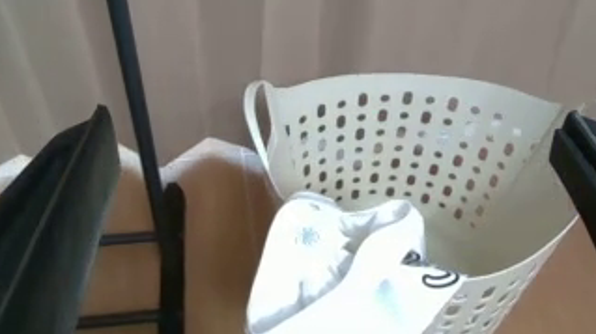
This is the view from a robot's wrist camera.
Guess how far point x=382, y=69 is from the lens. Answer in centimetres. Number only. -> 112.7
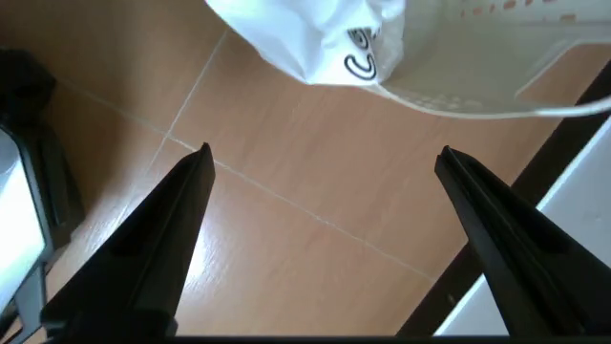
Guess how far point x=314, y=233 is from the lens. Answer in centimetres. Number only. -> 77.3
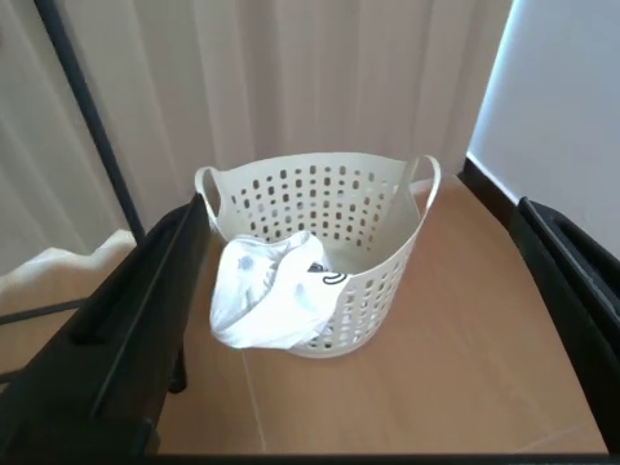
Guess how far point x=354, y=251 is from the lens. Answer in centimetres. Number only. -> 111.2
